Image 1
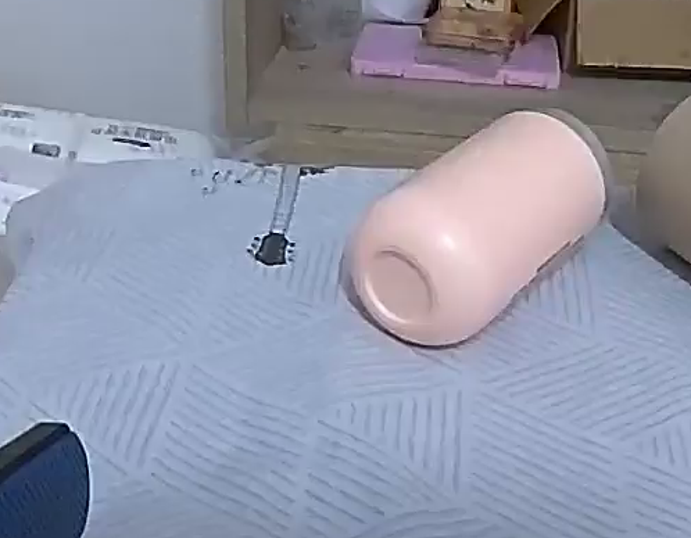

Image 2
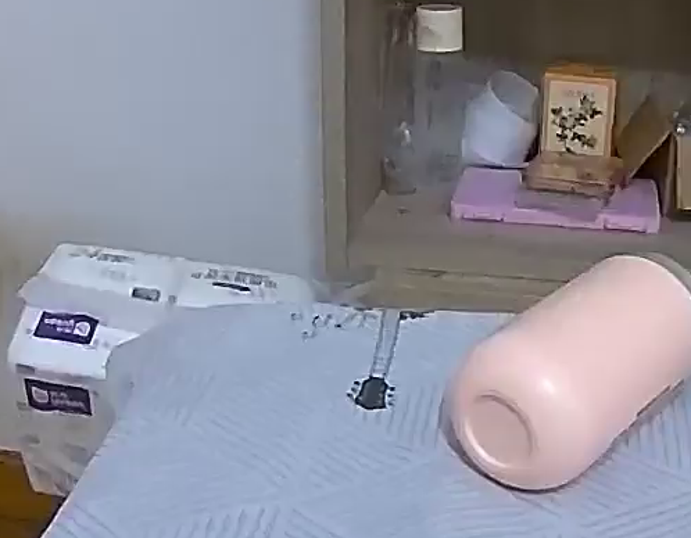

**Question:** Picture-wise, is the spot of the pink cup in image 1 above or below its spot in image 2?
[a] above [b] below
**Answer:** [a]

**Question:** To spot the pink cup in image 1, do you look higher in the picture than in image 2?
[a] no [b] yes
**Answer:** [b]

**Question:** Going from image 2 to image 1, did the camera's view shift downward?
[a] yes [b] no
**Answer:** [a]

